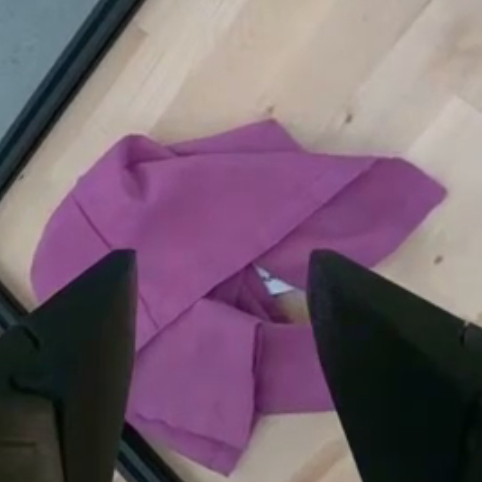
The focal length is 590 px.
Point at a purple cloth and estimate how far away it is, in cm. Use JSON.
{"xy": [230, 201], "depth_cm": 36.6}
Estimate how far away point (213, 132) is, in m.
0.403
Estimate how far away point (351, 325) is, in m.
0.086
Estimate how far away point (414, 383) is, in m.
0.069
